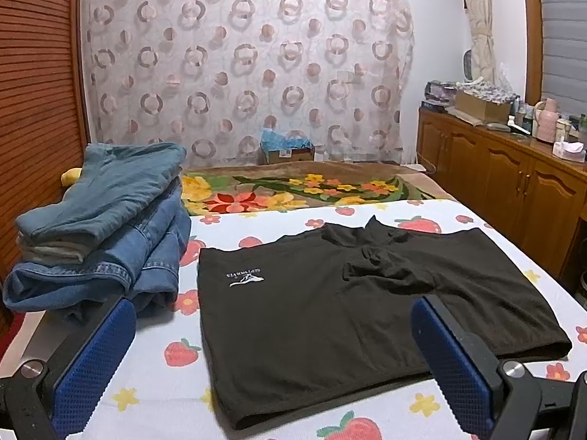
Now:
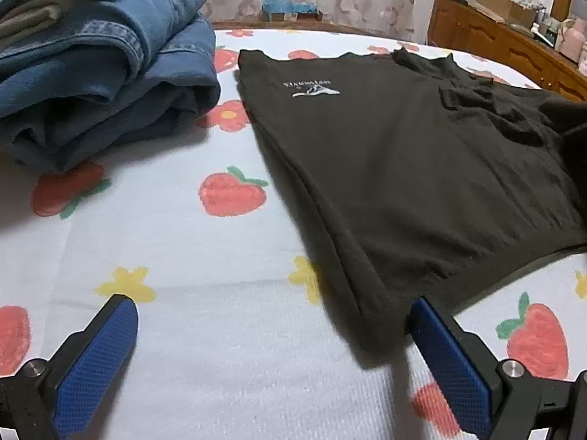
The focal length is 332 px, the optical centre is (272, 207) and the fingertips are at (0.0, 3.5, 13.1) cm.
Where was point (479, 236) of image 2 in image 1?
[319, 379]
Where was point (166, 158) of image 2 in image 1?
[150, 331]
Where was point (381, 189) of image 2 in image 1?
[261, 354]
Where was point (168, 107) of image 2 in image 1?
[149, 302]
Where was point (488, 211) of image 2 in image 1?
[338, 361]
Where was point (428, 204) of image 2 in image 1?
[290, 361]
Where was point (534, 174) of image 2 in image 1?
[402, 324]
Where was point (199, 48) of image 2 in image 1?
[166, 264]
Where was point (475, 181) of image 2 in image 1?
[338, 340]
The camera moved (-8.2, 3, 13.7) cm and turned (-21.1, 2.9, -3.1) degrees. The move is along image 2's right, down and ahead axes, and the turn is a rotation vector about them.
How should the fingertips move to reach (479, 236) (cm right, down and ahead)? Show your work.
In image 1: (319, 379)
Lens distortion: too large to triangulate
Depth by eye ≈ 14.1 cm
Right of the camera ≈ 10.3 cm
Down from the camera ≈ 1.4 cm
From the fingertips = (right, down, depth) - fingertips = (10.3, 1.4, 14.1) - (0.0, 3.5, 13.1) = (10.3, -2.1, 1.0) cm
If I closed now, would that point be between the fingertips? no
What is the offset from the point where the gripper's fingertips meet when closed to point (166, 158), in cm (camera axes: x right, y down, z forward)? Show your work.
In image 1: (150, 331)
Lens distortion: too large to triangulate
Depth by eye ≈ 17.7 cm
Right of the camera ≈ -5.9 cm
Down from the camera ≈ -2.7 cm
From the fingertips = (right, down, depth) - fingertips = (-5.9, -2.7, 17.7) - (0.0, 3.5, 13.1) = (-5.9, -6.2, 4.6) cm
If I closed now, would that point be between the fingertips? no
